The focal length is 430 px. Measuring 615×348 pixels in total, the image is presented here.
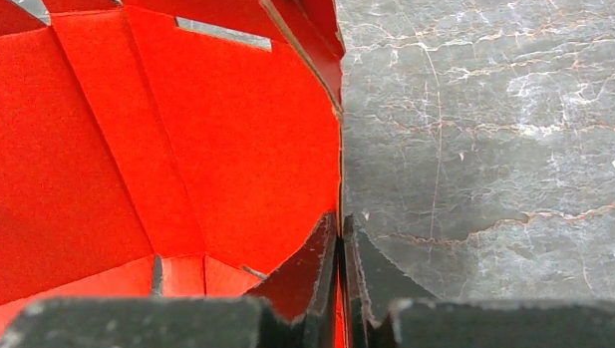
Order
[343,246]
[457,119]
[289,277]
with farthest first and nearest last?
[457,119], [343,246], [289,277]

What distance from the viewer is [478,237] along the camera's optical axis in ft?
0.645

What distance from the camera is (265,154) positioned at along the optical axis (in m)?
0.155

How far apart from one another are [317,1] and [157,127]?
90 millimetres

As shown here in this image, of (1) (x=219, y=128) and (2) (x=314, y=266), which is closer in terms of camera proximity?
(2) (x=314, y=266)

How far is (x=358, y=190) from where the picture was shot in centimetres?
22.0

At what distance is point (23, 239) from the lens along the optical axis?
0.185 meters

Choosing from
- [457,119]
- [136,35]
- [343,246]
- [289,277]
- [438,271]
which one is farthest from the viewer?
[457,119]

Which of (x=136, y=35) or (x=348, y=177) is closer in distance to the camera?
(x=136, y=35)

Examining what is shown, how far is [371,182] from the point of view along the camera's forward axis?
22.0 cm

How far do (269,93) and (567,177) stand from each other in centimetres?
15.2

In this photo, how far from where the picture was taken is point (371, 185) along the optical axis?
21.9 cm

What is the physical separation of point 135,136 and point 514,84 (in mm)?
187

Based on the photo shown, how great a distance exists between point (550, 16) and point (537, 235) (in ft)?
0.425

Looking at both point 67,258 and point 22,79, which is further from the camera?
point 67,258

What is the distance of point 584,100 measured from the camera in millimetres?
209

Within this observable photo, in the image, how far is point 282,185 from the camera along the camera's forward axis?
0.528ft

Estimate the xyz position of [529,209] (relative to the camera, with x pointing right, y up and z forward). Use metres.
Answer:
(0.106, -0.017, 0.196)

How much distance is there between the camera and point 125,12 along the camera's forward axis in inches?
5.62

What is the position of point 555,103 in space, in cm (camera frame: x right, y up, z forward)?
(12.9, 3.7, 21.2)

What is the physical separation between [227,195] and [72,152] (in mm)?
60

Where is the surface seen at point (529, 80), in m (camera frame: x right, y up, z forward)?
(0.119, 0.050, 0.220)

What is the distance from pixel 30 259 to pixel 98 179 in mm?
47
